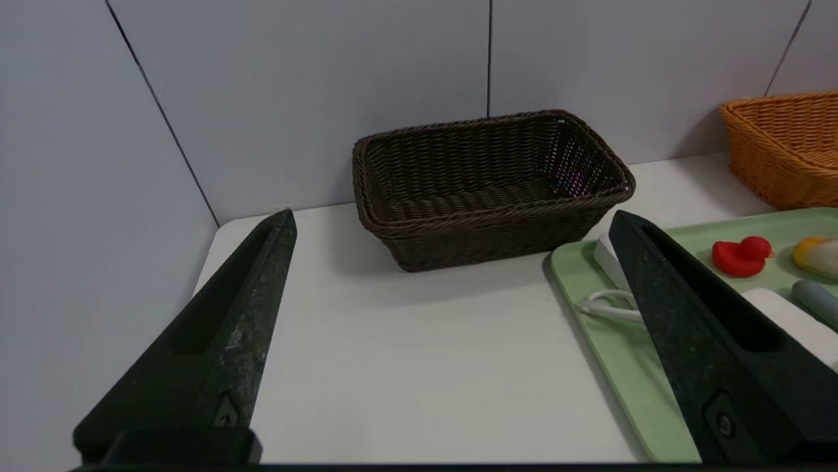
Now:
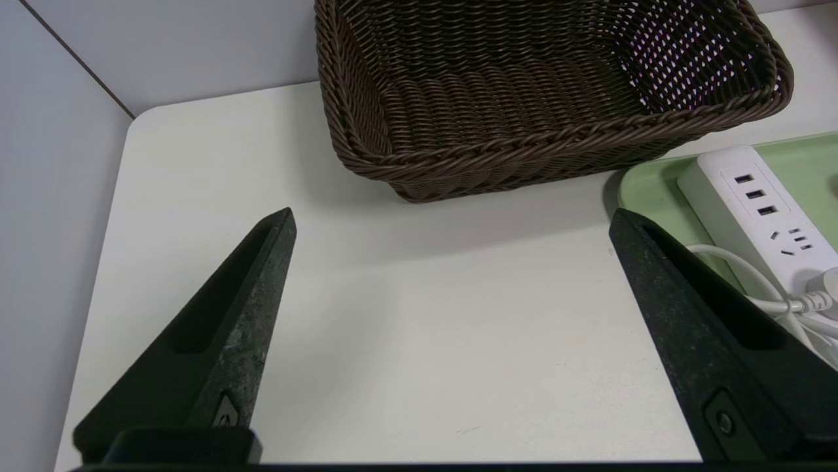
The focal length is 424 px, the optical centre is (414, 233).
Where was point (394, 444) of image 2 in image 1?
[388, 422]
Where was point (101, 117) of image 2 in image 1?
[201, 221]
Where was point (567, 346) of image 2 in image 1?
[516, 357]
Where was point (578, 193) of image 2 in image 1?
[525, 265]
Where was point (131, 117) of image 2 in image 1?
[218, 225]
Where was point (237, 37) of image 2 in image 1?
[300, 173]
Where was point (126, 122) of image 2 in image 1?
[214, 229]
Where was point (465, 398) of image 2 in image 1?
[441, 391]
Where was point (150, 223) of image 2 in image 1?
hidden
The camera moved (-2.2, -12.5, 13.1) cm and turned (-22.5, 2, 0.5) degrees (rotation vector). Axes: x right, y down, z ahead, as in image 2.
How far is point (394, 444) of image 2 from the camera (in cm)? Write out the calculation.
Same point in image 1: (388, 422)
Lens distortion: small
Without the rotation = (388, 422) rotated by (22.5, -2, -0.5) degrees = (377, 245)
Parallax in y = 245 − 444 = -199 px
Pixels from centre = 245 − 233 = 12 px
Depth = (focal length × move down − pixels from centre × move ahead) ÷ parallax = (424 × (-12.5) − 12 × 13.1) ÷ (-199) = (-5300 − 157.2) ÷ (-199) = -5457.2 ÷ (-199) = 27.4 cm
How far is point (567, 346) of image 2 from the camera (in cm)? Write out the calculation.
Same point in image 1: (516, 357)
Lens distortion: small
Without the rotation = (516, 357) rotated by (22.5, -2, -0.5) degrees = (497, 186)
Parallax in y = 186 − 346 = -160 px
Pixels from centre = 186 − 233 = -47 px
Depth = (focal length × move down − pixels from centre × move ahead) ÷ parallax = (424 × (-12.5) − (-47) × 13.1) ÷ (-160) = (-5300 − (-615.7)) ÷ (-160) = -4684.3 ÷ (-160) = 29.3 cm
